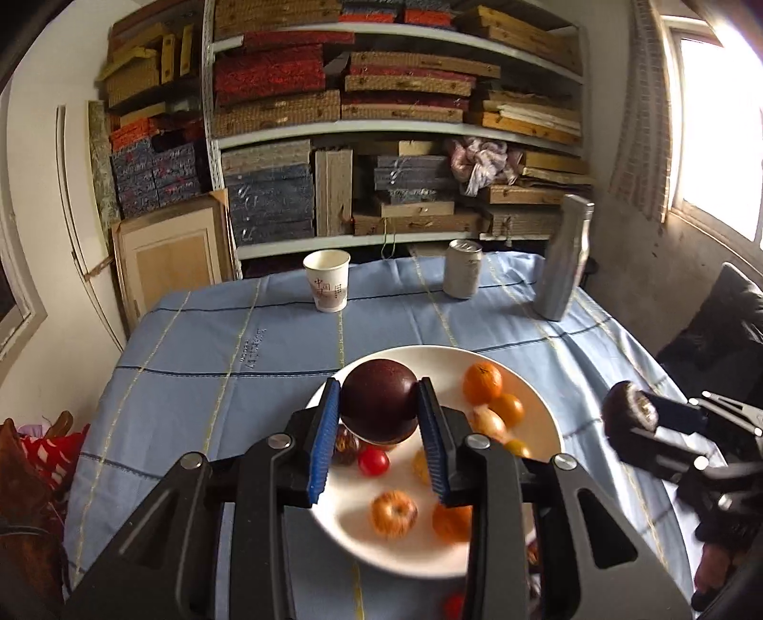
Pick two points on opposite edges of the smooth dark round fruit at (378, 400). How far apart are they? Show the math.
Actual size ≈ 3.8 cm
Opposite edges: (378, 358), (378, 446)
Size in the image = 446 − 358 = 88 px
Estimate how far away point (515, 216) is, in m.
1.265
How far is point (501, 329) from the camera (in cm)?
42.7
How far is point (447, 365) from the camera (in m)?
0.340
